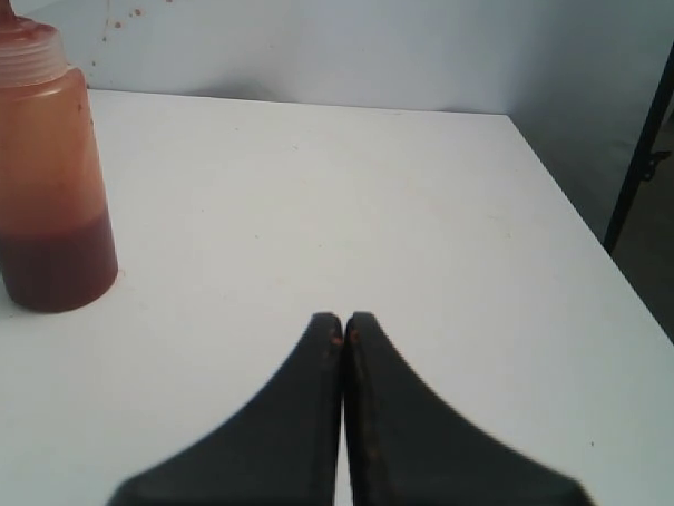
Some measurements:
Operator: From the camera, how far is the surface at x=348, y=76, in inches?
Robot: 27.2 inches
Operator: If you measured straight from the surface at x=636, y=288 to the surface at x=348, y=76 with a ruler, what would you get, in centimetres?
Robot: 137.5 centimetres
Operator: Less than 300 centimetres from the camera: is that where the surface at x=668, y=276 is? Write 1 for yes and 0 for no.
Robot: 1
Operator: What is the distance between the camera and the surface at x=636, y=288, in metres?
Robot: 1.685 metres
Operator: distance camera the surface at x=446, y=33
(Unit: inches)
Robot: 26.0 inches
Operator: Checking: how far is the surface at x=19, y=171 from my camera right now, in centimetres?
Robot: 30.8 centimetres
